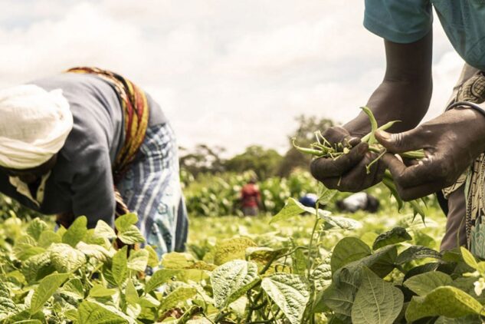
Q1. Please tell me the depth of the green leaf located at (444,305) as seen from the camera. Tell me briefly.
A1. In this image, the depth of the green leaf located at (444,305) is roughly 131.2 cm.

